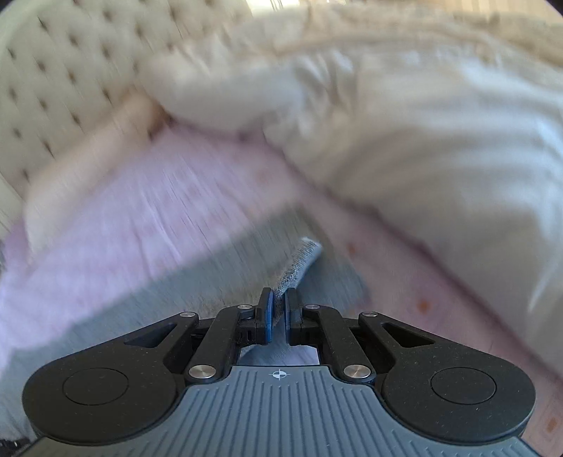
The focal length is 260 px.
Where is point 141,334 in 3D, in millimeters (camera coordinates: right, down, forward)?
(-45, 31, 71)

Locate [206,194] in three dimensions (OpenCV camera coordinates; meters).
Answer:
(-0.099, -0.056, 0.330)

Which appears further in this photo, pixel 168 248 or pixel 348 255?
pixel 168 248

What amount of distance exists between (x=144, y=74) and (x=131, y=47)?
1.101ft

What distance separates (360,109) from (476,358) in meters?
0.218

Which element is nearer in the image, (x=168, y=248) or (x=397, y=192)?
(x=397, y=192)

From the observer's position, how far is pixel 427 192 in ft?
0.497

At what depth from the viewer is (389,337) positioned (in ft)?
0.233

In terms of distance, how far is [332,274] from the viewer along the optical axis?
7.74 inches

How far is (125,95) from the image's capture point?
2.453ft

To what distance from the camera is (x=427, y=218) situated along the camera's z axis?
0.508 feet

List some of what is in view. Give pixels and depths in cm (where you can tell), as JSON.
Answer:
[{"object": "pants", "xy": [197, 281], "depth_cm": 24.2}, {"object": "cream duvet", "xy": [440, 141], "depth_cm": 14.3}, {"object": "tufted headboard", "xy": [70, 70]}]

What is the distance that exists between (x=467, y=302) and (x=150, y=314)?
0.285m

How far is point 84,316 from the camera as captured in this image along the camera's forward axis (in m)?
0.270

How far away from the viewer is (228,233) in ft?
0.892

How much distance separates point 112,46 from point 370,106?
1.001 meters

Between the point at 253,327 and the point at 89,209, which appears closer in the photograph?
the point at 253,327

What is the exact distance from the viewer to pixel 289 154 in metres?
0.295
